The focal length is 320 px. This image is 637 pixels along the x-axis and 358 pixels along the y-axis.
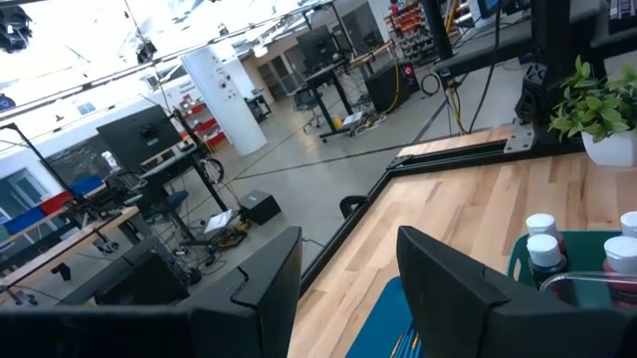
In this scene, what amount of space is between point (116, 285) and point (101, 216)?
92.6cm

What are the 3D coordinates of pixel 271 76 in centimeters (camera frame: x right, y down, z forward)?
(-93.7, -197.8, 601.3)

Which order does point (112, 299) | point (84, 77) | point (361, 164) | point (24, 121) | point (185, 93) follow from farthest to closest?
point (185, 93) → point (84, 77) → point (24, 121) → point (361, 164) → point (112, 299)

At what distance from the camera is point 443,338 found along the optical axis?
75 millimetres

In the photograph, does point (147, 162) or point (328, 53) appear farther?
point (328, 53)

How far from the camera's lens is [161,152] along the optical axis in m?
3.19

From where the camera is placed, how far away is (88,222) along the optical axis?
2959 mm

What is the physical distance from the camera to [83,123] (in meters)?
4.42

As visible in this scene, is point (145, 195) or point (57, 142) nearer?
point (145, 195)

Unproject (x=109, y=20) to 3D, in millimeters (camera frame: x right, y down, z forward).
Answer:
(-2871, -2197, 4334)

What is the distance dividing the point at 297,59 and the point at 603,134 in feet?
19.29

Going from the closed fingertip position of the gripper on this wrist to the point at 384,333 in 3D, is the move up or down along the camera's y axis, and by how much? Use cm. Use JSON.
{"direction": "down", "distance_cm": 17.4}

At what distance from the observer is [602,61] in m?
0.88

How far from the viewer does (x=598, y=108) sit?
46.3 cm

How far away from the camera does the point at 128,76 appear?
186.36 inches

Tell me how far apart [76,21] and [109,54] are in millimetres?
564

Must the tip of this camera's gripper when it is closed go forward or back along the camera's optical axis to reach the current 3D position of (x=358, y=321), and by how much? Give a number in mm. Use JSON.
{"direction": "forward", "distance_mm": 379}

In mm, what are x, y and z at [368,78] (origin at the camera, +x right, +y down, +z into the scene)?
(710, -1561, 4837)

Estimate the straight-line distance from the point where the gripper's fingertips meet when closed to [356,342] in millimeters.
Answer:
314

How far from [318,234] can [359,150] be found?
1.69 m

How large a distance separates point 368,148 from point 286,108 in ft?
9.60

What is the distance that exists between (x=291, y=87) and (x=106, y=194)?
12.547ft

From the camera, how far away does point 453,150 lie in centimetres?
81.1

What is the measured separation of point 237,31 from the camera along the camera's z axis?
215.15 inches

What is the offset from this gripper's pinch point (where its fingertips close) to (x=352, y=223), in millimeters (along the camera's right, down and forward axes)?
(62, 75, 629)

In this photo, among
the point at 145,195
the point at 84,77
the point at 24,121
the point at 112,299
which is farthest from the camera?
the point at 84,77
